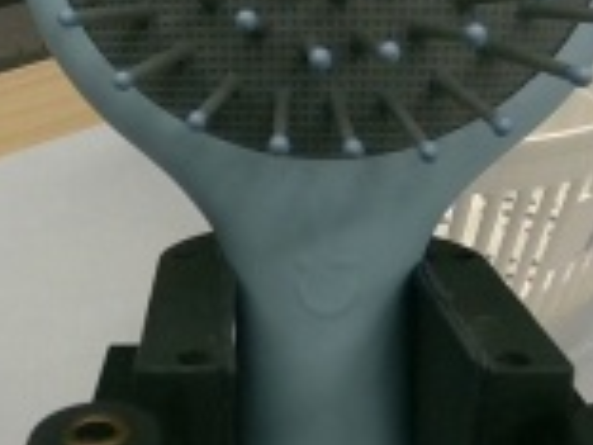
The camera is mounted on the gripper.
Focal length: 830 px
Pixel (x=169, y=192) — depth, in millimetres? 341
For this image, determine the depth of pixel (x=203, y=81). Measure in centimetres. 8.5
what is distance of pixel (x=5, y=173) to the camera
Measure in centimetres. 34.9
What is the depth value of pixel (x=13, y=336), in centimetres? 28.3
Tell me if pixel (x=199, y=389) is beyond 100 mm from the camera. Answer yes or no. No.
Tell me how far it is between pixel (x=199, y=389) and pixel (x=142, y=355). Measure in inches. 0.3
